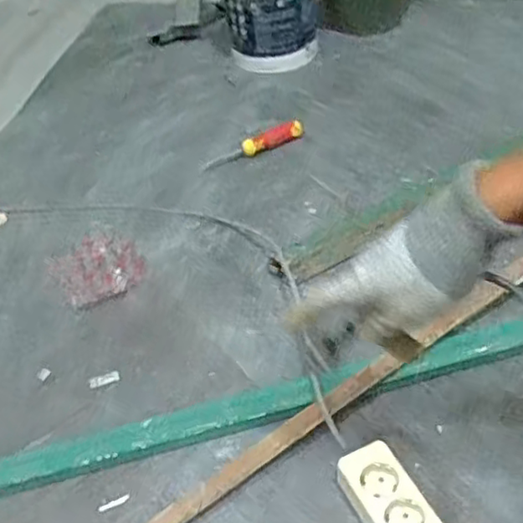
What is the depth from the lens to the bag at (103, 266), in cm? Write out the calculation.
Opposite edges: (64, 295), (134, 245)
True span across the view ~ 12.2 cm
Span in the image = sqrt((134 - 64)**2 + (295 - 245)**2) = 86 px
Focal length ~ 630 px
Depth = focal length * true span / span in the image = 630 * 12.2 / 86 = 89.4 cm
